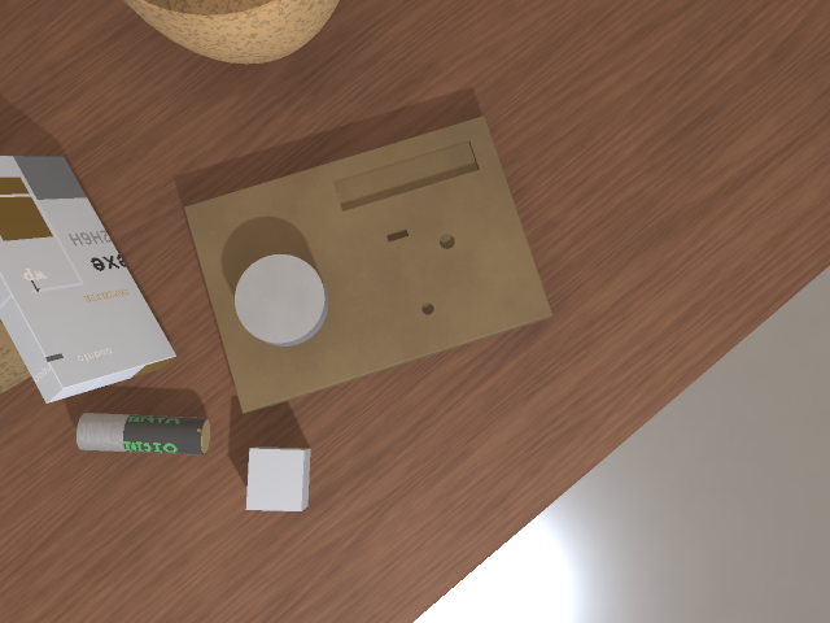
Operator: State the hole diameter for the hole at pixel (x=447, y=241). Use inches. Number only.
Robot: 0.3
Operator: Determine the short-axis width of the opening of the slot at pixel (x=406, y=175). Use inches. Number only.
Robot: 0.7
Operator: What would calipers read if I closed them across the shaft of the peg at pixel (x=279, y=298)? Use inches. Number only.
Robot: 2.0
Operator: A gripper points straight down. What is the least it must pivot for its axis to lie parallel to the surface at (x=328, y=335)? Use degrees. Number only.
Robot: 90
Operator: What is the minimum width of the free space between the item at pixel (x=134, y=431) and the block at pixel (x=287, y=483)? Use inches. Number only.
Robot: 1.1
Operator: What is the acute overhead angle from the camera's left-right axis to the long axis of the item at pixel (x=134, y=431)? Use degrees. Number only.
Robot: 2
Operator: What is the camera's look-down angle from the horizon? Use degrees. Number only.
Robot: 82
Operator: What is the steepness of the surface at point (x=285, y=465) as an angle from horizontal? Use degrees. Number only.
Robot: 0
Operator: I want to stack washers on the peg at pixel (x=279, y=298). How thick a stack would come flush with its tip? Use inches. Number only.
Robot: 0.8
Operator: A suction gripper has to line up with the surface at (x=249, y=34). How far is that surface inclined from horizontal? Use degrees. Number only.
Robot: 85
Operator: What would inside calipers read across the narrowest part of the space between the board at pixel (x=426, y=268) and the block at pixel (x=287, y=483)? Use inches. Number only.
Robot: 0.8
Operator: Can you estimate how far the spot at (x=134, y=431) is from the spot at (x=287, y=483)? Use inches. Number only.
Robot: 3.6
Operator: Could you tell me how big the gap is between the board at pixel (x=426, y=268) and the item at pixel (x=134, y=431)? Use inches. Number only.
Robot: 0.8
